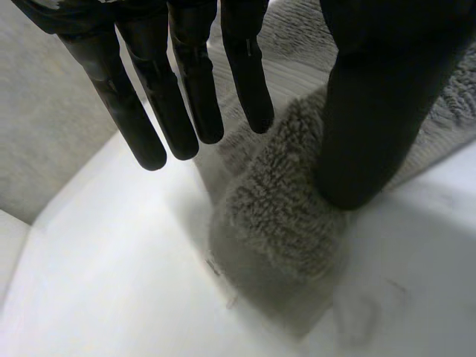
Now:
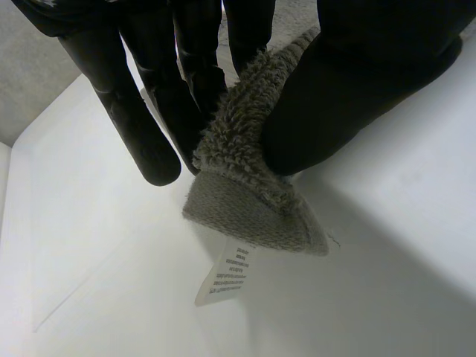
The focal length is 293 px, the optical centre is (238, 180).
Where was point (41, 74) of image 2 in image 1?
[68, 141]
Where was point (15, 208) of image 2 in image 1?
[13, 311]
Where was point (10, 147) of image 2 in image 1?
[29, 225]
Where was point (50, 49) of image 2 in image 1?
[79, 114]
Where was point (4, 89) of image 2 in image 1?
[29, 161]
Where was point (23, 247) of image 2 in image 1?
out of view
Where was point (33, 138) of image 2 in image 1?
[54, 213]
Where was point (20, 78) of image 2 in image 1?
[46, 148]
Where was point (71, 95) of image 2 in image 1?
[98, 161]
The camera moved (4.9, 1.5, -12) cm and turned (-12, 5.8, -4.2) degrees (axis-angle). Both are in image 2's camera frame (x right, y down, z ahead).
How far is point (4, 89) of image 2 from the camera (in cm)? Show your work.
Same point in image 1: (29, 161)
Lens distortion: small
Without the rotation = (29, 161) rotated by (12, -5.8, 4.2) degrees = (-26, 74)
Shift in x = -26 - 4 = -30 px
Pixels from centre = -26 - 238 = -264 px
Depth = (focal length * move right - pixels from centre * move ahead) / shift = (293 * 4.9 - (-264) * (-12)) / (-30) = (1435.7 - 3168) / (-30) = -1732.3 / (-30) = 57.7 cm
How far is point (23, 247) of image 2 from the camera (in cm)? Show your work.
Same point in image 1: out of view, so can't triangulate
Depth ≈ 34.5 cm
